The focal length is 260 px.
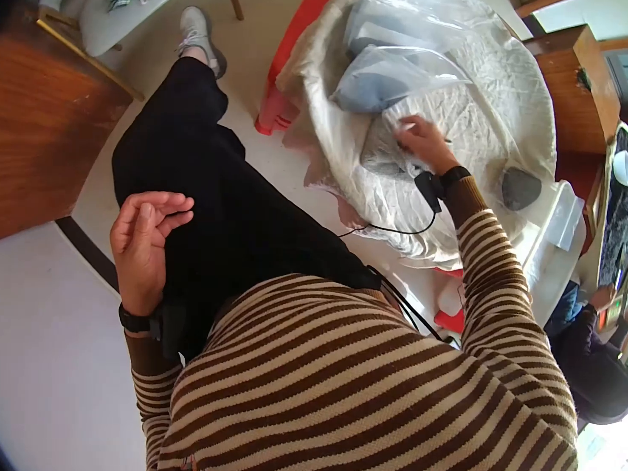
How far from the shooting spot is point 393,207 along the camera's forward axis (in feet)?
1.69

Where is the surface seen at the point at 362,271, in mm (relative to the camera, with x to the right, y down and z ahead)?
(77, 58, 415)

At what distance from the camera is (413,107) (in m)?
0.49

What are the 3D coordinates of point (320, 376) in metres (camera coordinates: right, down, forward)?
(0.003, 0.104, 0.173)

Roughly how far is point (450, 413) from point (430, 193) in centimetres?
34.5

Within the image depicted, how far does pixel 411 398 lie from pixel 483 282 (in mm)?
254

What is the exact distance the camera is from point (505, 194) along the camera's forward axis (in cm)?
54.9

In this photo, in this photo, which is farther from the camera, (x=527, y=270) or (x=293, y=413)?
(x=527, y=270)

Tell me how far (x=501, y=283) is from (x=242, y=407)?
0.33 m

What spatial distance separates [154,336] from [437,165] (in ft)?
1.61

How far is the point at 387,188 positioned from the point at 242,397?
18.27 inches

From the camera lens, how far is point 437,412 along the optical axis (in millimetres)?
126

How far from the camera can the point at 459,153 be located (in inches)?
20.90

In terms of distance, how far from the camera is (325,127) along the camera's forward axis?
0.42 m

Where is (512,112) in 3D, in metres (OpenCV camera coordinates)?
(0.561, -0.363, 0.525)

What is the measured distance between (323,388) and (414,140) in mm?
422

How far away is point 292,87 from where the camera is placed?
46.8 cm

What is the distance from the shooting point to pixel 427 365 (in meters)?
0.17

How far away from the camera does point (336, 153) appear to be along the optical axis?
43.3cm
